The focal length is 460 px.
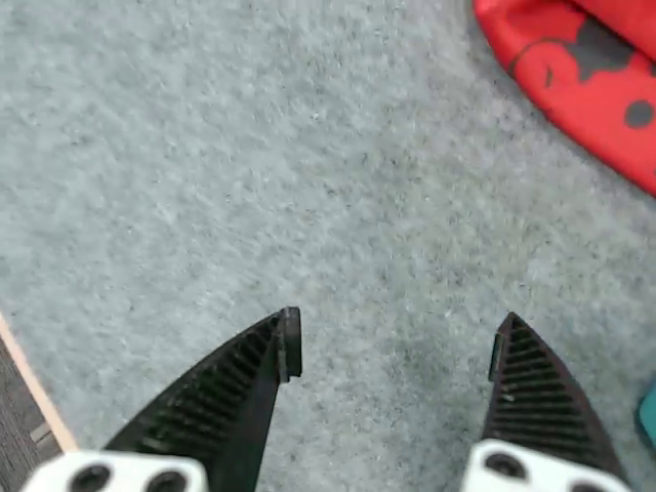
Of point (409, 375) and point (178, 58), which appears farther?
point (178, 58)

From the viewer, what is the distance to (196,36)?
0.203 meters

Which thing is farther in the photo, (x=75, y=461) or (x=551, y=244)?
(x=551, y=244)

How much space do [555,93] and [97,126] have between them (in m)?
0.185

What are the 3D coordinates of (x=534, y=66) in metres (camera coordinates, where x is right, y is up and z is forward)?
(0.077, 0.062, 0.165)

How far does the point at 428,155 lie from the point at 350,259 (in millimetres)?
50

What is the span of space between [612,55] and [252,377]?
15.7 centimetres

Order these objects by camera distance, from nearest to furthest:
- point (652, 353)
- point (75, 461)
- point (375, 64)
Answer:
point (75, 461), point (652, 353), point (375, 64)

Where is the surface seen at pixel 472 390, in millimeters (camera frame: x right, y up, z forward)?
(55, -53, 166)

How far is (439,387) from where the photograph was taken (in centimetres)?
16.8

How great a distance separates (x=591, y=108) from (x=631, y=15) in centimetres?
3.0

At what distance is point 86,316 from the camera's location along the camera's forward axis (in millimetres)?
198

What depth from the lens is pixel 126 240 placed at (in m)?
0.198

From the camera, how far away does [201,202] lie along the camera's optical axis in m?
0.194

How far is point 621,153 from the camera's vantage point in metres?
0.159

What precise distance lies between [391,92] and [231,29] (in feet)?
0.247

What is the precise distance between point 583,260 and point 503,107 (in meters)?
0.063

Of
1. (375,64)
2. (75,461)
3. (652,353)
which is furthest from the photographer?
(375,64)

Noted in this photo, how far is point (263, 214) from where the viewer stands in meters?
0.188

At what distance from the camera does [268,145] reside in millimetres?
191

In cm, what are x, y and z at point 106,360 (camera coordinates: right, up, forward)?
(-8.7, -4.9, 19.3)

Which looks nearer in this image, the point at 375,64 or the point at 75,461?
the point at 75,461

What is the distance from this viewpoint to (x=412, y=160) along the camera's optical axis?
18.0cm
